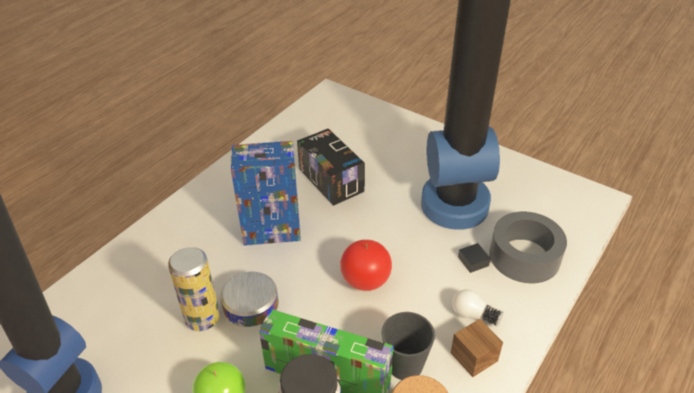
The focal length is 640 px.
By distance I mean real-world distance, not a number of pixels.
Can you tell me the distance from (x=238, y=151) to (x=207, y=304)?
0.788 ft

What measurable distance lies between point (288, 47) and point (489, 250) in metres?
1.959

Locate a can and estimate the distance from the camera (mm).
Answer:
[194, 288], 888 mm

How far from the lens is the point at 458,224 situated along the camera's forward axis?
1093 millimetres

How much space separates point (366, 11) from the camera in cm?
304.3

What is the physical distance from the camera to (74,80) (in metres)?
2.626

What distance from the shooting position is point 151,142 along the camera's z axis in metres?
2.323

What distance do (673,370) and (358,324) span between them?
1.065 meters

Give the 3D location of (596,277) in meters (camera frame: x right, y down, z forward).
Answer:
(0.712, 0.233, 1.842)

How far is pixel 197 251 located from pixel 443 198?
0.433 meters

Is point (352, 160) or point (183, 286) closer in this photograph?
point (183, 286)

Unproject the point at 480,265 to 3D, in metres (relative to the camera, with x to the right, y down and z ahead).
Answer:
(0.215, 0.111, 1.035)

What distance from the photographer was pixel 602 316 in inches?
68.62

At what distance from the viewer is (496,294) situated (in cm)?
100.4

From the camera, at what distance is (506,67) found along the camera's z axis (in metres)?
2.671

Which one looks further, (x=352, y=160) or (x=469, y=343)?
(x=352, y=160)

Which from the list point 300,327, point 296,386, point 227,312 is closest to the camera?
point 296,386

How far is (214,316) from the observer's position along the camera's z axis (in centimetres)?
95.1
